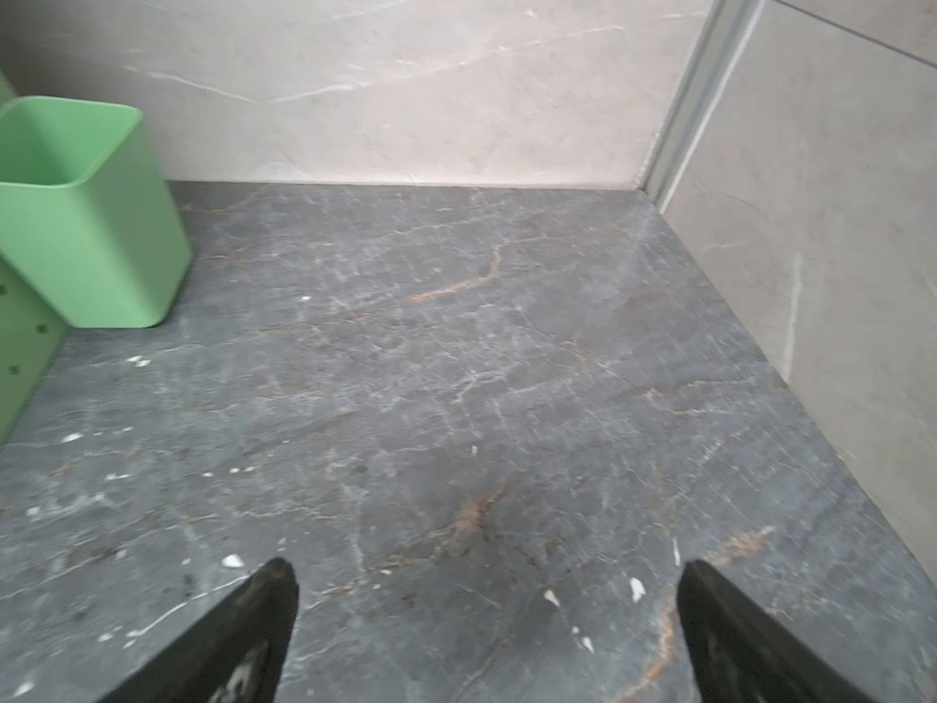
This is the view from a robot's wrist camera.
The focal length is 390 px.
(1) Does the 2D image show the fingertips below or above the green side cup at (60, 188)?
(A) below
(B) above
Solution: A
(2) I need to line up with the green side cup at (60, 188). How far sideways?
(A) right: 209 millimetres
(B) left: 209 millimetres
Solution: B
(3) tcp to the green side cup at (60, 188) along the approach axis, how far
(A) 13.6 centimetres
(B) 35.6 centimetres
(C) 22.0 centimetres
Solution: A
